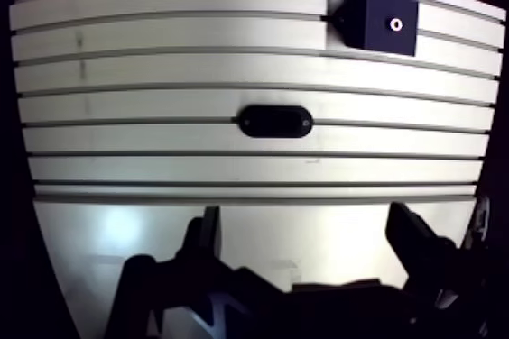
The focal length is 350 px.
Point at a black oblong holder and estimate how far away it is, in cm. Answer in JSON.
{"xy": [276, 122], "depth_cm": 47.3}
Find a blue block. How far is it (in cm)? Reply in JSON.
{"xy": [379, 24], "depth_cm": 36.9}
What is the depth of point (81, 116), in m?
0.470
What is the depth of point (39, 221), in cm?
52.1
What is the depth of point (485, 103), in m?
0.487
